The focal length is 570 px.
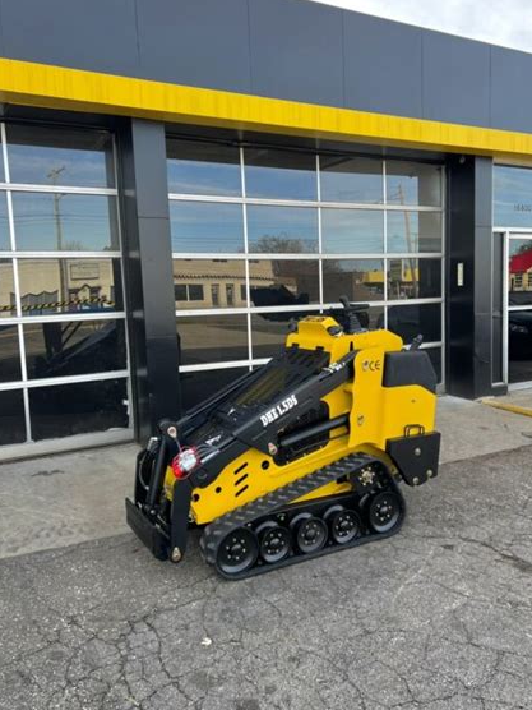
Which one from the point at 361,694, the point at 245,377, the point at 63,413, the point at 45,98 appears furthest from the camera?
the point at 63,413

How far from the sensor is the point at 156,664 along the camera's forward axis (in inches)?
112

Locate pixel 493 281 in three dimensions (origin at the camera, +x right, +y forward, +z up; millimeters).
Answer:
(3541, 8782, 1144)

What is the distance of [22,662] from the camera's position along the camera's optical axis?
9.53 feet

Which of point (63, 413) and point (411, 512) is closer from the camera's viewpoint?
point (411, 512)

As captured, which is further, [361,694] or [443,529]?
[443,529]

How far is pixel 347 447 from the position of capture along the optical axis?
4075 mm

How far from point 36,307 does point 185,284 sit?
5.68ft

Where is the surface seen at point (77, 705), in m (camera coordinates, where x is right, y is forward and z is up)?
(-0.86, 2.58, -1.59)

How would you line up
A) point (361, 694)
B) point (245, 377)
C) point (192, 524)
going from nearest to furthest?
1. point (361, 694)
2. point (192, 524)
3. point (245, 377)

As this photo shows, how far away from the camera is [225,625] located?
3151 mm

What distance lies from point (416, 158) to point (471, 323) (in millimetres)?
2611

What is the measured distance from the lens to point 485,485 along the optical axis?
5.20 m

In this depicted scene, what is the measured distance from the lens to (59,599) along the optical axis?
3.48 m

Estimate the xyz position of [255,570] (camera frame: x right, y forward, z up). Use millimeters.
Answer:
(-65, 3640, -1383)

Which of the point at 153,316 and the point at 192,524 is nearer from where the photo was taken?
the point at 192,524

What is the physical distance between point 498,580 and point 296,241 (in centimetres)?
524

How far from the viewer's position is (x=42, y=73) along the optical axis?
5.40m

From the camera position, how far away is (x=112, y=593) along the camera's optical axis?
11.6ft

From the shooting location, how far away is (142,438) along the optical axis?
22.0 ft

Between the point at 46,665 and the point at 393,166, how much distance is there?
769 centimetres

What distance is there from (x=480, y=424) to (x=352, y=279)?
106 inches

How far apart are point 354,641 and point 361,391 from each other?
1675mm
